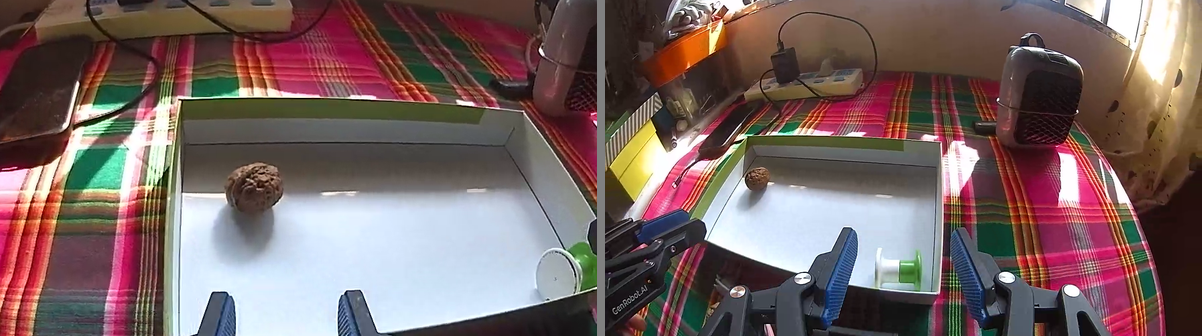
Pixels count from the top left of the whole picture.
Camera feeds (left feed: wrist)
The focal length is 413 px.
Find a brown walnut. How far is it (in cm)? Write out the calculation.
Location: (253, 186)
Edge pixels: (225, 196), (282, 181)
Size in pixels = sqrt((282 - 225)^2 + (196 - 181)^2) = 59 px
True size ≈ 2.9 cm
Distance = focal length * true size / size in pixels = 413 * 2.9 / 59 = 20.3 cm
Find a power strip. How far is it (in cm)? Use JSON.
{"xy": [164, 10], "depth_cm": 34.7}
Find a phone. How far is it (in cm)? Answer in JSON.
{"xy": [34, 97], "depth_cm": 25.9}
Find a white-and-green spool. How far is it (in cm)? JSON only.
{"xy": [567, 272], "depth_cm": 17.8}
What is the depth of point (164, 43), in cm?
35.0
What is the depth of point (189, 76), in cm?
31.2
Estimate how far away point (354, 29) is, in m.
0.407
